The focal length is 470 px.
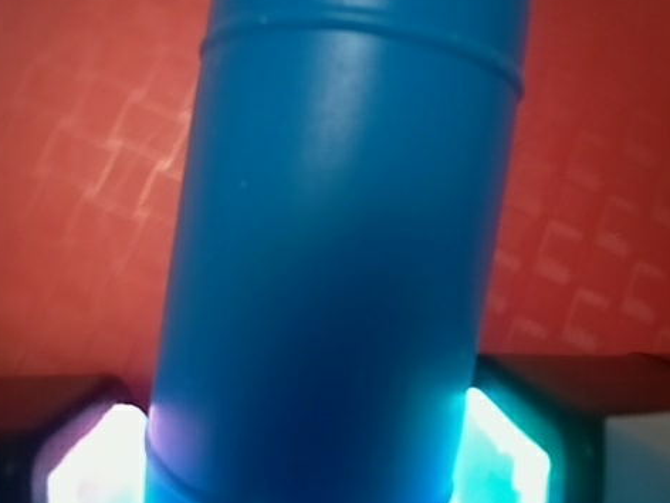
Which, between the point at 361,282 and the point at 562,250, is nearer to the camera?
the point at 361,282

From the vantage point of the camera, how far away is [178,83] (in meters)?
0.067

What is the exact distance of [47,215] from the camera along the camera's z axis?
6.2 cm

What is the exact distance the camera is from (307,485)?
1.92 inches

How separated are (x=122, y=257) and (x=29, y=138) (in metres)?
0.022

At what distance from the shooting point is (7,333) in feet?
0.199

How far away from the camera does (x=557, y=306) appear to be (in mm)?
77

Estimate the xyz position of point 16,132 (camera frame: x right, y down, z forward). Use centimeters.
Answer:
(-4.6, -1.7, 6.2)

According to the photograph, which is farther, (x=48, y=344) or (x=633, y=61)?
(x=633, y=61)

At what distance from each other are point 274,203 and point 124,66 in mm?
38

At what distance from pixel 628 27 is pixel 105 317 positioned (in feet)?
0.328

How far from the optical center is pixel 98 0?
0.212ft

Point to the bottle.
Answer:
(341,215)

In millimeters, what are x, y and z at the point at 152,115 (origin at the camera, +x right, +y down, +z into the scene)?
(-27, -20, 66)

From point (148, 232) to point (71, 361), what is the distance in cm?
2.1

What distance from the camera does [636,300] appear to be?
3.16 inches

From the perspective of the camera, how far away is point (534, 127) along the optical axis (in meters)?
0.078
